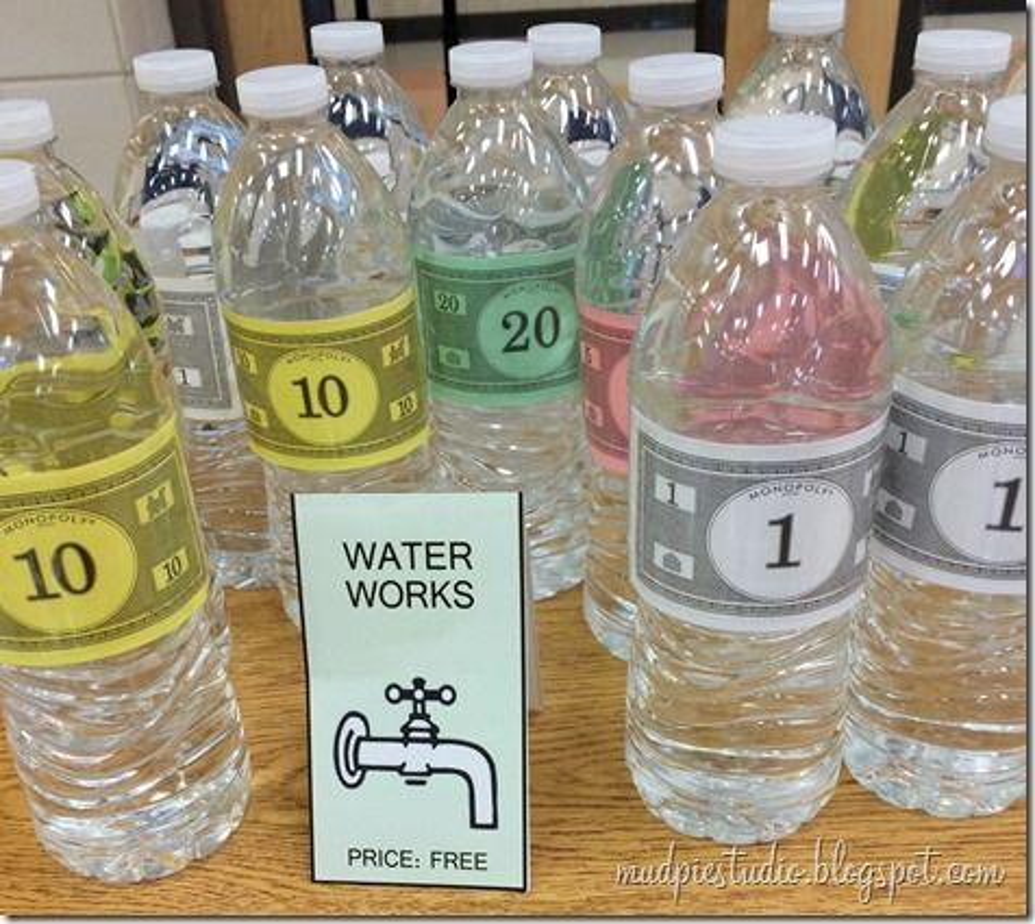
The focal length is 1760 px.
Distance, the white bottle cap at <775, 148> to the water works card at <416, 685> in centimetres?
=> 17.7 cm
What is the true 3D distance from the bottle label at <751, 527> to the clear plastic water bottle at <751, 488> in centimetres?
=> 1.1 cm
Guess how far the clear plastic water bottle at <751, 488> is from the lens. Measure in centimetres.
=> 45.3 cm
